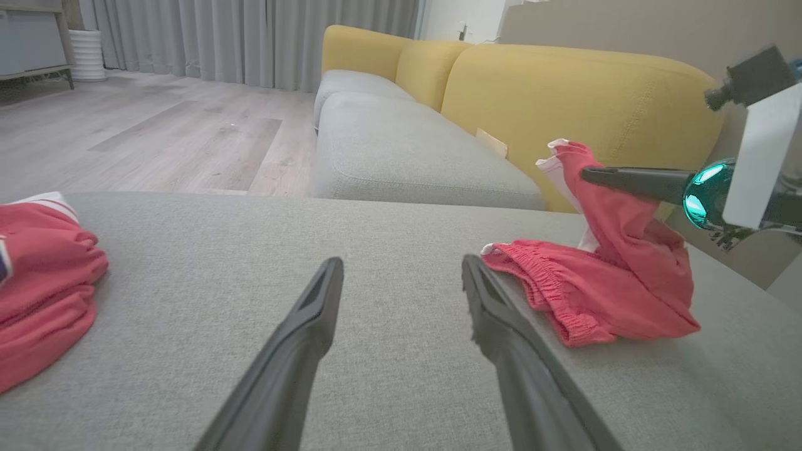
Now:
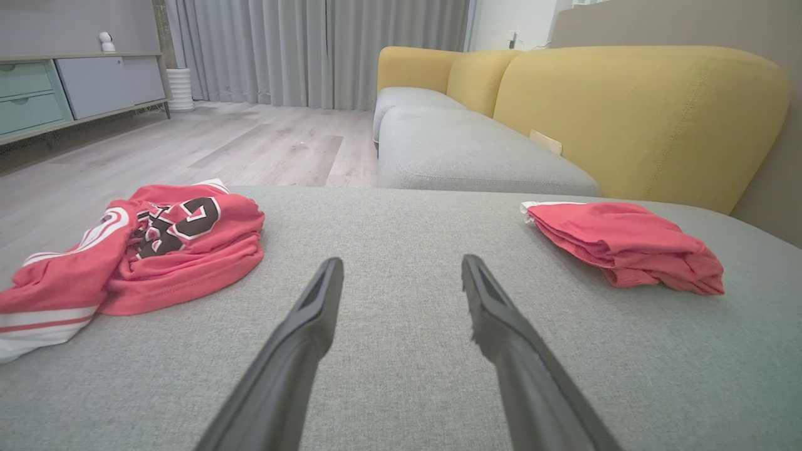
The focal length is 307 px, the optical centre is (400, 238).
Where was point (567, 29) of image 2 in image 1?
[516, 25]
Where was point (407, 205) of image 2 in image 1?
[326, 229]
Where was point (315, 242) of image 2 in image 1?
[181, 295]
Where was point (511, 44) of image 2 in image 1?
[461, 35]
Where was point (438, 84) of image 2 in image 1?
[387, 71]
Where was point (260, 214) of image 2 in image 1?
[96, 257]
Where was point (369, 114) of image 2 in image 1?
[312, 98]
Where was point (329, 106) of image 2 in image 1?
[268, 84]
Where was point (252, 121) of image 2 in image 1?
[175, 97]
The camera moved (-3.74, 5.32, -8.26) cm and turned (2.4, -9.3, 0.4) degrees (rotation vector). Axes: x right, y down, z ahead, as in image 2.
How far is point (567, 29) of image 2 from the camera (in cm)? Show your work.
Same point in image 1: (516, 25)
Lens distortion: small
Without the rotation = (516, 25) rotated by (-2.4, 9.3, -0.4) degrees = (571, 27)
Shift in x = 571 - 567 = 4 px, too small to triangulate
Estimated depth: about 152.8 cm
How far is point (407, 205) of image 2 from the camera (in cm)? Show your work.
Same point in image 1: (326, 229)
Lens distortion: small
Without the rotation = (326, 229) rotated by (-2.4, 9.3, -0.4) degrees = (377, 242)
Shift in y = 242 - 205 = 37 px
Pixels from centre = 242 - 238 = 4 px
Depth = (focal length * move down - pixels from centre * move ahead) / shift = (307 * 5.32 - 4 * (-8.26)) / 37 = (1633.24 - (-33.04)) / 37 = 1666.28 / 37 = 45.0 cm
